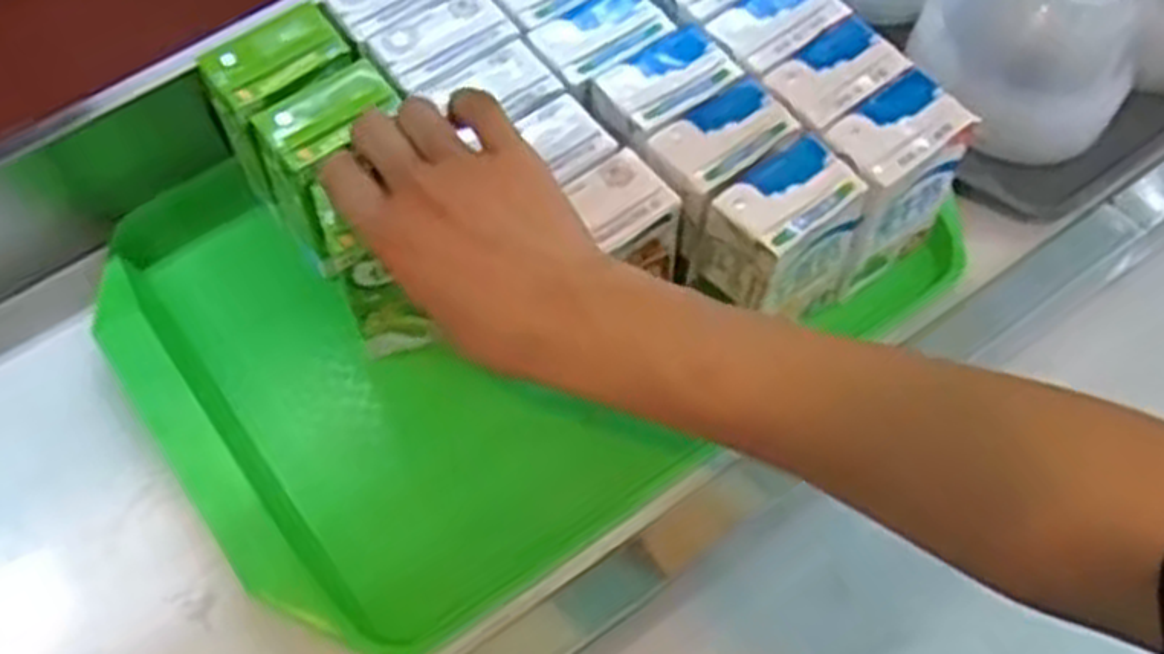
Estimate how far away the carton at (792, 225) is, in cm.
58.4
